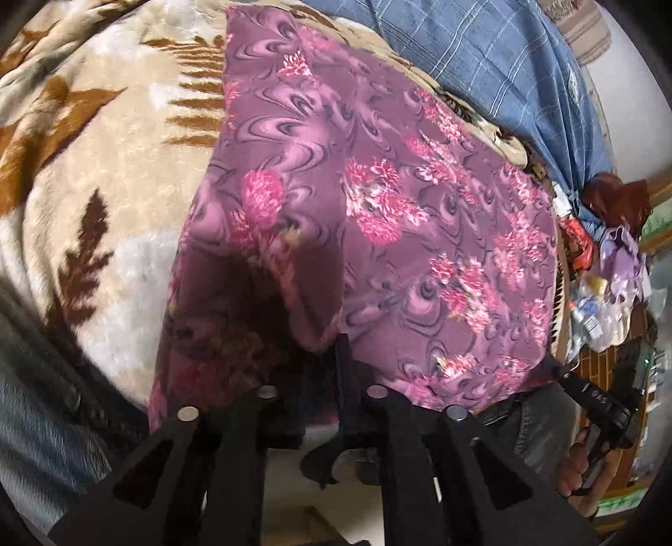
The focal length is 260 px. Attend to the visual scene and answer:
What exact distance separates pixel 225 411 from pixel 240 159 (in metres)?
0.10

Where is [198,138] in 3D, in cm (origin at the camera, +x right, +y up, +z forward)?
(-6.8, 7.5, 11.5)

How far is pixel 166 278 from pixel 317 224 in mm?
72

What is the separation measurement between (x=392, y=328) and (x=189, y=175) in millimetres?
130

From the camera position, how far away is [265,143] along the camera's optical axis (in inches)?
4.25

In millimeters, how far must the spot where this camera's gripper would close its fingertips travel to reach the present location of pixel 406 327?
45

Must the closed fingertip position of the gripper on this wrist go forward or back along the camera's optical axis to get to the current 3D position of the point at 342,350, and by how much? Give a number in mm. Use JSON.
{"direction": "back", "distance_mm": 29}

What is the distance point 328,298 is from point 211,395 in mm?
66

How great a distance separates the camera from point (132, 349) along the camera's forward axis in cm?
9.0

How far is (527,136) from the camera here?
405 mm

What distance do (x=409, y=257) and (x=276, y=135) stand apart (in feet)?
0.32

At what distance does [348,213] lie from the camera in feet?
0.44

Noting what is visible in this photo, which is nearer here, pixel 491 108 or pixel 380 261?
pixel 380 261

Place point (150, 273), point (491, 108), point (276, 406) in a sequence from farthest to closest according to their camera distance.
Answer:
point (491, 108), point (150, 273), point (276, 406)

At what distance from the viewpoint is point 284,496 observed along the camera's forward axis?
0.37m

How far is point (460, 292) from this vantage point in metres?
0.15

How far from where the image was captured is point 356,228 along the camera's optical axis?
13.4 cm

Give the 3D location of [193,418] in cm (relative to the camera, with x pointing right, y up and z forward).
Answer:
(-3.9, -4.3, 6.2)

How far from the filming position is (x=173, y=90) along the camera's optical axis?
0.11m

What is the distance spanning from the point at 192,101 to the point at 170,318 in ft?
0.42

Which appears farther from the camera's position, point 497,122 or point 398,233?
point 497,122

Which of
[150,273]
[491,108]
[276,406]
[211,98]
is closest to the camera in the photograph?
[276,406]

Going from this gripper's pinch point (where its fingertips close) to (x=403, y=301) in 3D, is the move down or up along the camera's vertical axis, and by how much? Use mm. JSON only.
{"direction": "up", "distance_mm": 21}

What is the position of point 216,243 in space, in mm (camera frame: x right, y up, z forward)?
(-45, 13, 102)

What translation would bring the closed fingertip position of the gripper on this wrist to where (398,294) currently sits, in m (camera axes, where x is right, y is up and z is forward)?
(0.040, 0.025, 0.005)

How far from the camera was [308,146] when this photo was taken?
0.12 metres
